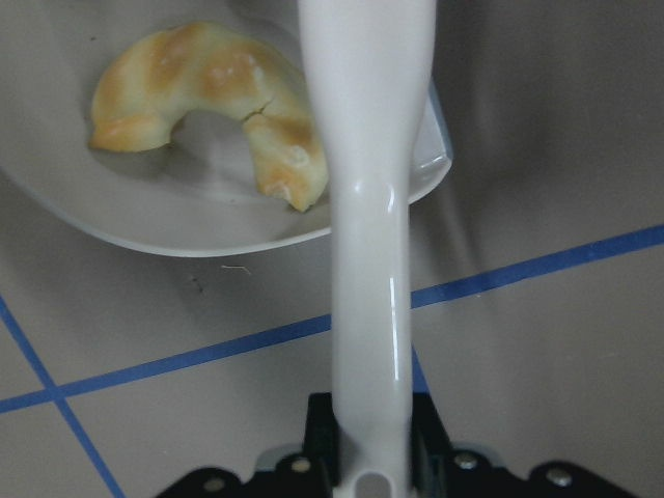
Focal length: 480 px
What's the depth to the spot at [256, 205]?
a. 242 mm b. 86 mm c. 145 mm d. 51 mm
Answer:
a.
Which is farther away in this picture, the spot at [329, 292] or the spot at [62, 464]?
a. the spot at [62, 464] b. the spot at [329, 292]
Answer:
a.
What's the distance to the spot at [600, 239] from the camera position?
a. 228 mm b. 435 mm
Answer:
a.
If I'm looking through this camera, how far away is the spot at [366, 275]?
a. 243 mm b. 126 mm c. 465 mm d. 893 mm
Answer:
b.
